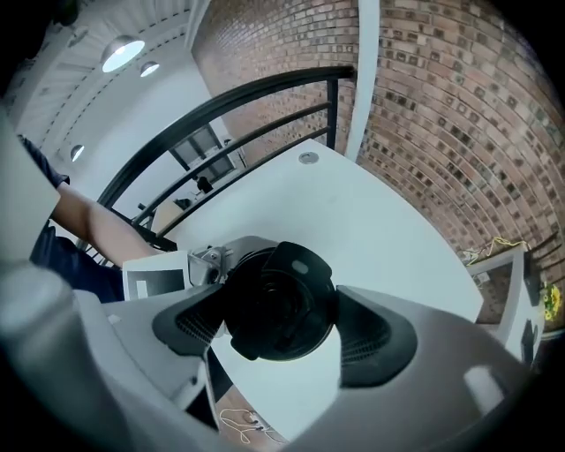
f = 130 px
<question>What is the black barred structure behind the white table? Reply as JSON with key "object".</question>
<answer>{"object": "railing"}</answer>
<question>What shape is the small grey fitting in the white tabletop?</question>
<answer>Round, like a disc</answer>
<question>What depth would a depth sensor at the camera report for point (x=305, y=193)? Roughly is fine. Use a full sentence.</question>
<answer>From the viewpoint of this photo, point (x=305, y=193) is 35 cm away.</answer>
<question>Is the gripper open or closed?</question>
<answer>The gripper is open, with its fingers apart on either side of a black object.</answer>
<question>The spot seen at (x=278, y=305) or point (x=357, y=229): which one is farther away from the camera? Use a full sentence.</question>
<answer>Looking at the spot seen at (x=278, y=305) and point (x=357, y=229), the one further back is point (x=357, y=229).</answer>
